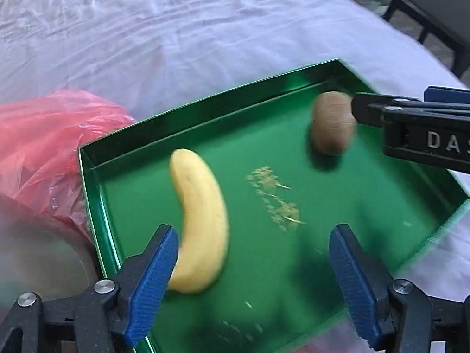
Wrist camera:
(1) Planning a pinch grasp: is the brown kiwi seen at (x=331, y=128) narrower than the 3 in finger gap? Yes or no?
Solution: yes
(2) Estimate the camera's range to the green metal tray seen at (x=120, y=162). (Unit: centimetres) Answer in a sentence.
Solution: The green metal tray seen at (x=120, y=162) is at a depth of 25.3 cm.
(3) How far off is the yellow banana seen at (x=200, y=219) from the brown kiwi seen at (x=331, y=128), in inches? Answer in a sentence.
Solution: From the brown kiwi seen at (x=331, y=128) to the yellow banana seen at (x=200, y=219) it is 5.5 in.
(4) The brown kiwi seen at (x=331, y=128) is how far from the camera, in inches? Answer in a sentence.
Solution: The distance from the camera to the brown kiwi seen at (x=331, y=128) is 9.8 in.
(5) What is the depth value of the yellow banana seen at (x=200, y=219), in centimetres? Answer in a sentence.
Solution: Seen from the camera, the yellow banana seen at (x=200, y=219) lies at a depth of 19.6 cm.
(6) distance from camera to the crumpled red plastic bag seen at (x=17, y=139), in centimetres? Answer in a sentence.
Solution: The crumpled red plastic bag seen at (x=17, y=139) is at a depth of 22.6 cm.
